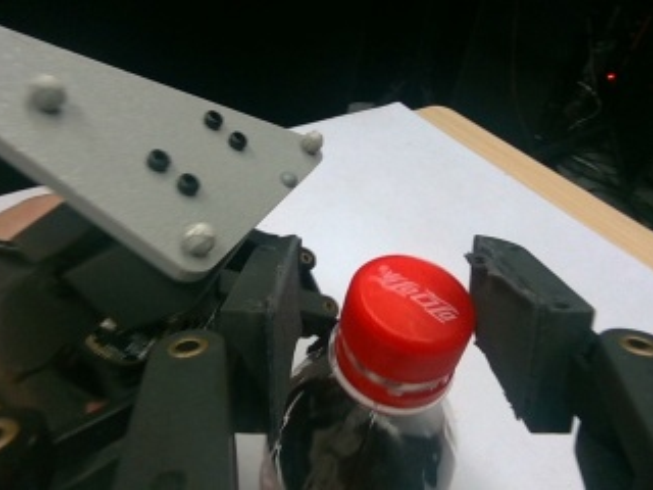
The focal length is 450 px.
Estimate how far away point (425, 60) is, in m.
1.547
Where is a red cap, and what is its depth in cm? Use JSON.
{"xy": [409, 317], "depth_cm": 8.5}
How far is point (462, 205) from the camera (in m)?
0.471
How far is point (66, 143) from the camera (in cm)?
8.0
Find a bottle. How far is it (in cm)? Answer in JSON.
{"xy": [366, 429], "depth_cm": 11.6}
